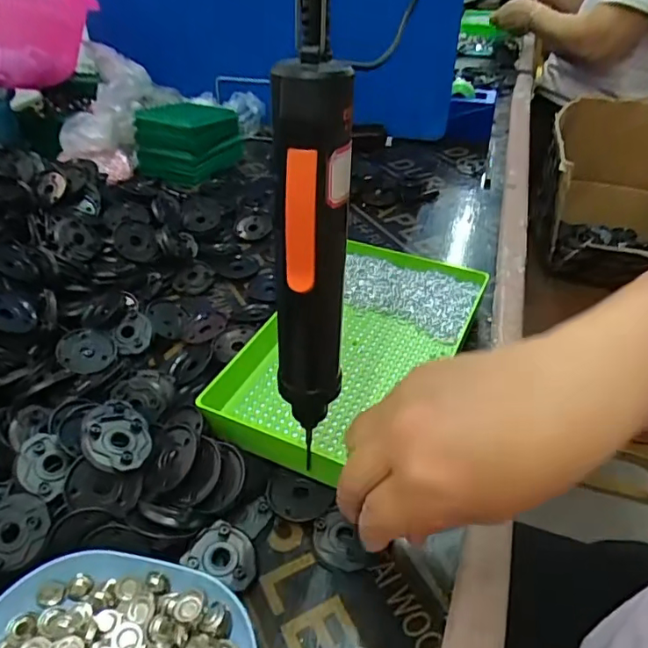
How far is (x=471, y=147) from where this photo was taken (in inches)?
32.23

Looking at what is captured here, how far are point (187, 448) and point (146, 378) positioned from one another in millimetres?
81

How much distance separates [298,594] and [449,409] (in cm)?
14.9

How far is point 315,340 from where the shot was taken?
26.9 centimetres

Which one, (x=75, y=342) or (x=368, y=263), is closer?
(x=75, y=342)

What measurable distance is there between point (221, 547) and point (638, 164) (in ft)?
3.191

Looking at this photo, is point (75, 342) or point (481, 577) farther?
point (75, 342)

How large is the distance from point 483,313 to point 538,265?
316 mm

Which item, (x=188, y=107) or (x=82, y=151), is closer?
(x=82, y=151)

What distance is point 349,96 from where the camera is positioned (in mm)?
201

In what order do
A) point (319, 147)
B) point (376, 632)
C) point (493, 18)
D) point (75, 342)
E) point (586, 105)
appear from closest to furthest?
point (319, 147) < point (376, 632) < point (75, 342) < point (586, 105) < point (493, 18)

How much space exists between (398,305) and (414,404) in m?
0.240

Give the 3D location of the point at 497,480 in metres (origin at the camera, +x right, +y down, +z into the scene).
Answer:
(0.074, 0.067, 0.225)

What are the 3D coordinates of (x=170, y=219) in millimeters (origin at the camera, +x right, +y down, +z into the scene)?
(-164, -112, 570)

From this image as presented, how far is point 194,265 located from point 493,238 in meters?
0.337

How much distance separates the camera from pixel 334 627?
0.288m

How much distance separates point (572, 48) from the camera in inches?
44.83

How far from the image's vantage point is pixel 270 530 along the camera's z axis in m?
0.329

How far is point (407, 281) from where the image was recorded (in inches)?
19.42

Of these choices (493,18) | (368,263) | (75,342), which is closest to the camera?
(75,342)

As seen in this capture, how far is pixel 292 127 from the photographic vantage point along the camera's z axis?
0.194 meters

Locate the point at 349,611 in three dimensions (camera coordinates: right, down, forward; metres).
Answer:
(0.014, 0.159, 0.293)

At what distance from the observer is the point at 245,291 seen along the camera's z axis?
528 millimetres
